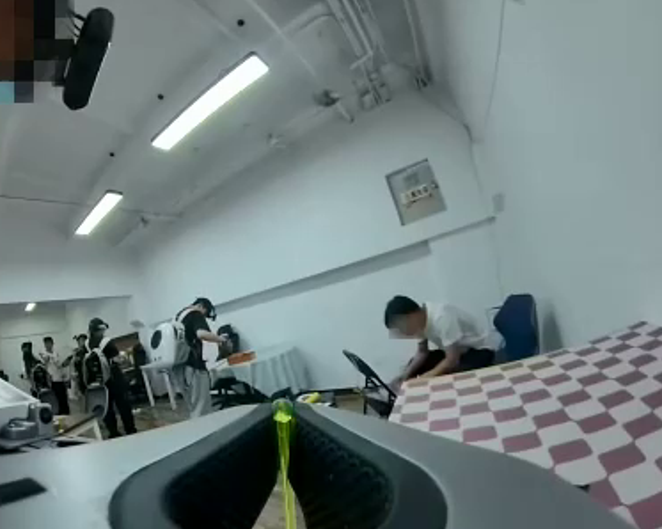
sensor-to-pixel <80, 128> distance (feet) = 6.1
pixel <327, 80> camera depth (feet) = 7.9
camera-nearest of pixel <265, 103> and pixel <158, 173> = pixel <265, 103>
viewer distance to pixel <61, 110> (feet) = 5.1
